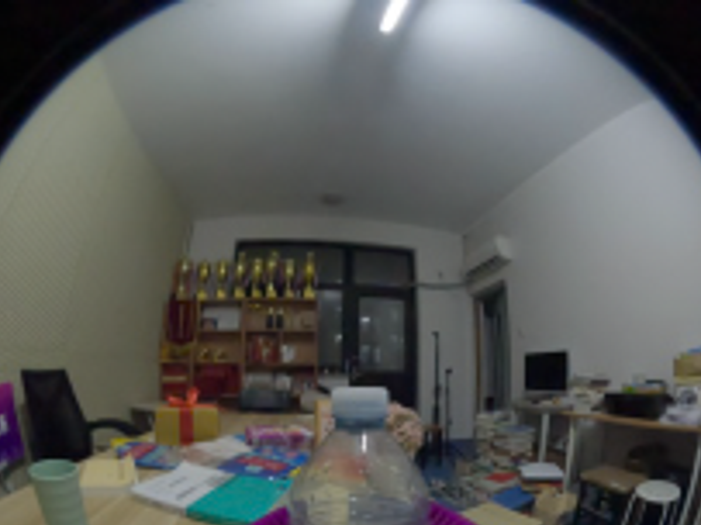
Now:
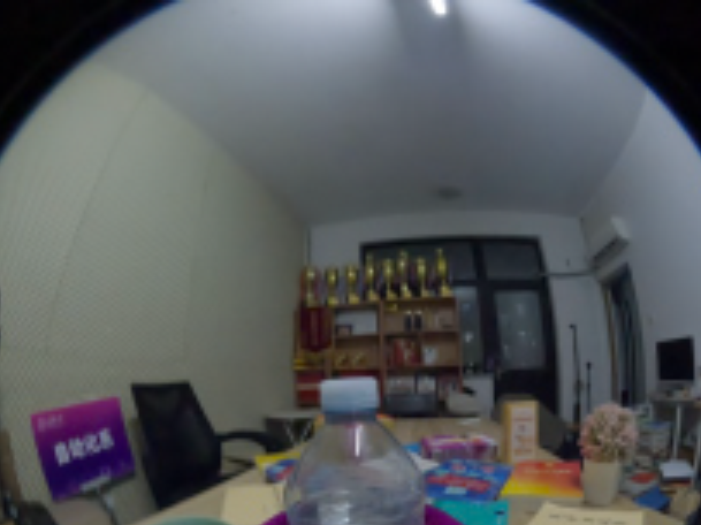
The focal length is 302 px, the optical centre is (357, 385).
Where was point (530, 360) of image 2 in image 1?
[389, 364]
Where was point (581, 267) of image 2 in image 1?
[454, 280]
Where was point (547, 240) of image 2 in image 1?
[422, 252]
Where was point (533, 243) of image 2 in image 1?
[407, 254]
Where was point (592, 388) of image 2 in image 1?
[450, 392]
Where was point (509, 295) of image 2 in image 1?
[374, 301]
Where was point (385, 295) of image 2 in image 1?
[250, 293]
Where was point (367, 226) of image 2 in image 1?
[247, 223]
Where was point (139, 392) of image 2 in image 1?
[28, 378]
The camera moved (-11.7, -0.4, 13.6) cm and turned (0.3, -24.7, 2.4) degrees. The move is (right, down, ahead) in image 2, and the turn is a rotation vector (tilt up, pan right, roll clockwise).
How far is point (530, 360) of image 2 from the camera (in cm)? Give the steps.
In image 1: (389, 364)
Lens distortion: too large to triangulate
Estimated depth: about 319.3 cm
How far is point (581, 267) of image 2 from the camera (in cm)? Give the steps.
In image 1: (454, 280)
Lens distortion: too large to triangulate
Estimated depth: about 288.7 cm
